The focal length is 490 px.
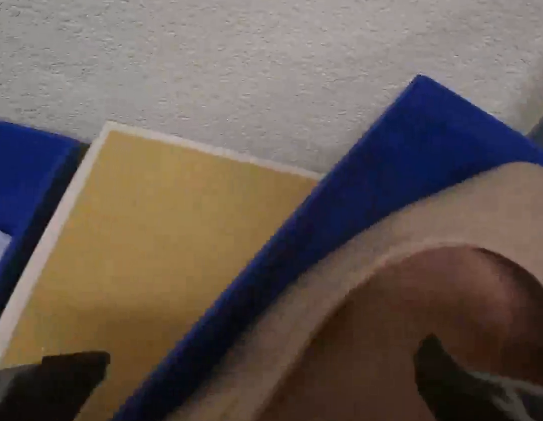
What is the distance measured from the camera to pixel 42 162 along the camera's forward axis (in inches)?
8.35

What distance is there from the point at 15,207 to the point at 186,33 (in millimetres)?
122

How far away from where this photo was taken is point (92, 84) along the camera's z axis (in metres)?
0.26

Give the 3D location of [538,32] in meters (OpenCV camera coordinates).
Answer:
(0.115, -0.077, 0.203)

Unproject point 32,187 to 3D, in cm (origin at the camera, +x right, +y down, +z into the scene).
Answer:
(-11.4, -1.2, 22.6)

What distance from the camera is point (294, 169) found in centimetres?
20.8

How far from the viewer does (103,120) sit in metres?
0.28

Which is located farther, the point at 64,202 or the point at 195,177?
the point at 195,177

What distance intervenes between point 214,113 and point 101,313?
0.15 meters

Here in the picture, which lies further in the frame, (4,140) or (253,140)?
(253,140)

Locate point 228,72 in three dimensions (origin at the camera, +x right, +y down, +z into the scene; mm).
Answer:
(-21, -69, 244)

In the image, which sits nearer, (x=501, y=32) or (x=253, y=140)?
(x=501, y=32)

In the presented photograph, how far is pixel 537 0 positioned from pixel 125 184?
18.1 cm

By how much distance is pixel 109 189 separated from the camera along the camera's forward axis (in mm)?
176

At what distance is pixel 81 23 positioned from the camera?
0.23 m

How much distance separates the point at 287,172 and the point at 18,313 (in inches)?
4.58

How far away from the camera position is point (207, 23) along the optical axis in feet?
0.73

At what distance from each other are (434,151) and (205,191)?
9.7 centimetres

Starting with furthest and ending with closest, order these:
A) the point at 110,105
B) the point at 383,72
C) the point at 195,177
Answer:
the point at 110,105, the point at 383,72, the point at 195,177

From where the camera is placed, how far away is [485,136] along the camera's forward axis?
0.20 m

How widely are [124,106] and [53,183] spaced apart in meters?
0.09

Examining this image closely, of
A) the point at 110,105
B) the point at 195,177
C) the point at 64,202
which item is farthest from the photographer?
the point at 110,105

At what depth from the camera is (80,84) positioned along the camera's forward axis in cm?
26.2
